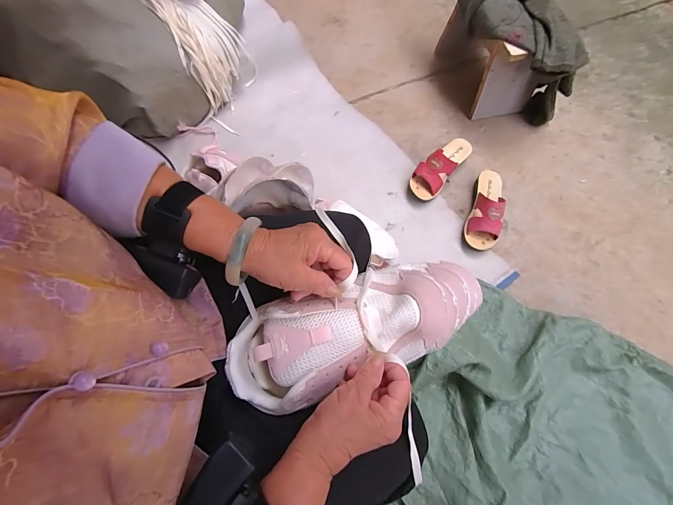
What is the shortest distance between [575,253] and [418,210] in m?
0.408

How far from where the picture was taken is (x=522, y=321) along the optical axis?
0.736m

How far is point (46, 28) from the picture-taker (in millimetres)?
679

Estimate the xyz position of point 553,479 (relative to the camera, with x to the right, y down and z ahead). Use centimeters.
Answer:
(43.3, 45.3, 64.5)

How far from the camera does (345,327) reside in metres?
0.334

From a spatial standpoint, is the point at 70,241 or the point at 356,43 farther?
the point at 356,43

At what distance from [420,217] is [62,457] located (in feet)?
2.608

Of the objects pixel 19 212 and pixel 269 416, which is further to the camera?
pixel 269 416

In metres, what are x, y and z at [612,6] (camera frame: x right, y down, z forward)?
(0.974, -0.868, 1.138)

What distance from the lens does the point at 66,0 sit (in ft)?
2.221

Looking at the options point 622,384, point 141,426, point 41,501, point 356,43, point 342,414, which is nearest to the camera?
point 41,501

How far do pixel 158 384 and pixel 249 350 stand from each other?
0.569 ft

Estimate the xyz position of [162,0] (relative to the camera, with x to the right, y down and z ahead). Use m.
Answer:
(-0.428, -0.619, 0.792)

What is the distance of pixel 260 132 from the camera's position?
3.074ft

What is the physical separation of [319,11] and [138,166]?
1.114 meters

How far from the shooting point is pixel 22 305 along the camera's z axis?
16.1 cm

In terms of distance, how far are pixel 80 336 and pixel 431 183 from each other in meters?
0.792

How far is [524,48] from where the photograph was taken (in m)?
0.741

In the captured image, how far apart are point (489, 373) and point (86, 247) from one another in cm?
65.5

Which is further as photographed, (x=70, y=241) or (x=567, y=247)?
(x=567, y=247)

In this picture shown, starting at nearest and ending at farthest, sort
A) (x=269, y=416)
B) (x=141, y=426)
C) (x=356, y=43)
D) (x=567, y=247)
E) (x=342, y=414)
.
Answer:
1. (x=141, y=426)
2. (x=342, y=414)
3. (x=269, y=416)
4. (x=567, y=247)
5. (x=356, y=43)

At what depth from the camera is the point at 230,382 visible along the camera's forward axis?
13.24 inches

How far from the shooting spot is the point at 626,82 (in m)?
1.023
